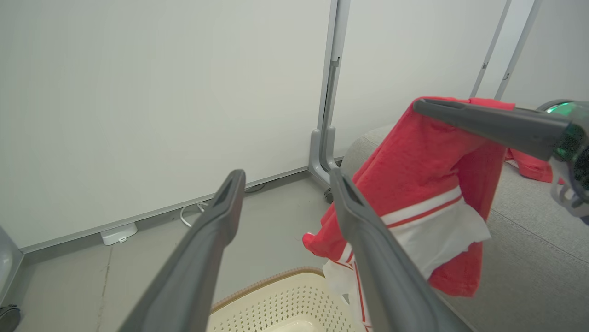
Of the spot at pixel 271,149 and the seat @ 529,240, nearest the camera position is the seat @ 529,240.
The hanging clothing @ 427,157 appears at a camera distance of 163 millimeters.
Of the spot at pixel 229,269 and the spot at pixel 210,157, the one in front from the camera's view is the spot at pixel 229,269.
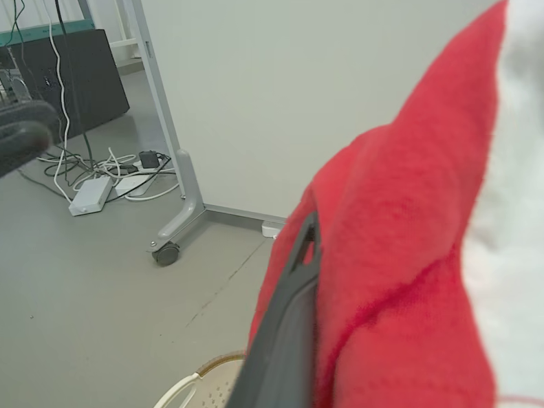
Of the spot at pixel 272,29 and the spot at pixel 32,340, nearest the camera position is the spot at pixel 272,29.
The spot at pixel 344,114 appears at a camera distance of 668 millimeters.
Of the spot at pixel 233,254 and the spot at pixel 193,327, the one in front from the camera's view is the spot at pixel 193,327.
